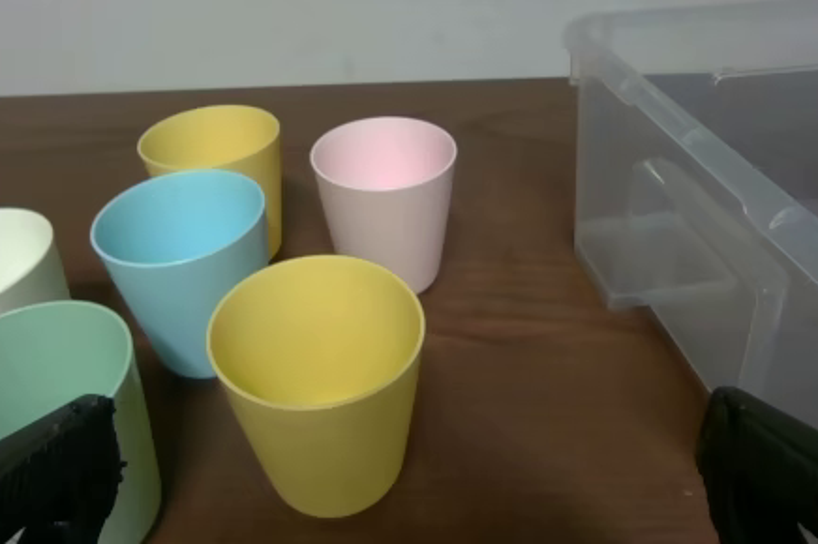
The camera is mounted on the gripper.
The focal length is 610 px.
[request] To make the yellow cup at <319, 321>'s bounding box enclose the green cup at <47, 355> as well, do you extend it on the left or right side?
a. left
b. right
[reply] a
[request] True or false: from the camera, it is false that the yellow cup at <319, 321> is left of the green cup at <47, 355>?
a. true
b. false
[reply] a
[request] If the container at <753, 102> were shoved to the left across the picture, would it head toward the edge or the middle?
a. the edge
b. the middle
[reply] b
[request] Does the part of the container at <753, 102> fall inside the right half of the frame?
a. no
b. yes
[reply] b
